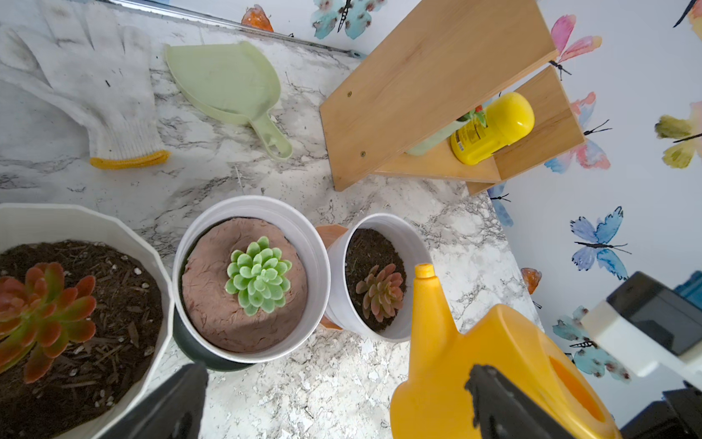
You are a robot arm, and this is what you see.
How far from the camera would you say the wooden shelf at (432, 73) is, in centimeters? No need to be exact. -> 34 centimeters
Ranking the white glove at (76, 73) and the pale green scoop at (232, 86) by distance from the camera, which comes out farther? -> the pale green scoop
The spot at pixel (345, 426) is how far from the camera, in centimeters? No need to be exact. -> 35 centimeters
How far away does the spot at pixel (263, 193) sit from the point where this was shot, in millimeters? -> 384 millimeters
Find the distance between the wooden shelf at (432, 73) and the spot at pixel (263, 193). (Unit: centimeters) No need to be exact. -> 26 centimeters
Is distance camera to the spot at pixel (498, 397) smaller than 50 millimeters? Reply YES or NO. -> NO
